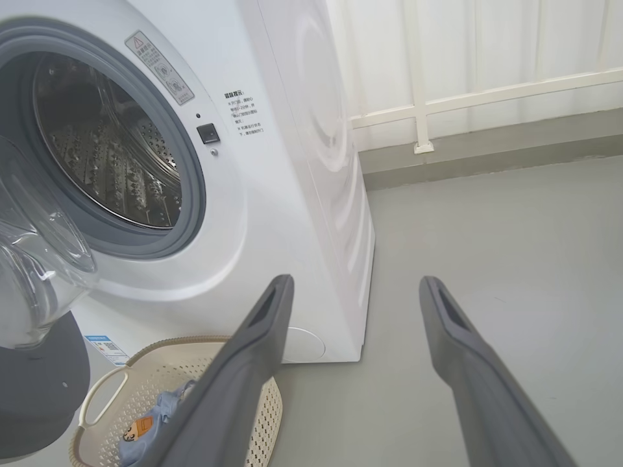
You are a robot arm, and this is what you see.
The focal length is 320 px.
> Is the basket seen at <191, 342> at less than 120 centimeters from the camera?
Yes
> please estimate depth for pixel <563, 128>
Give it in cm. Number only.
105.7
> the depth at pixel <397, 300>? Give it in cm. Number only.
70.8
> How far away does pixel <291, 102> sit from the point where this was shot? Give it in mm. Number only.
402
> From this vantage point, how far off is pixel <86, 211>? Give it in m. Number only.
0.594
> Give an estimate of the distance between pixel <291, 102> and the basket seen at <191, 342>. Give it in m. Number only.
0.452
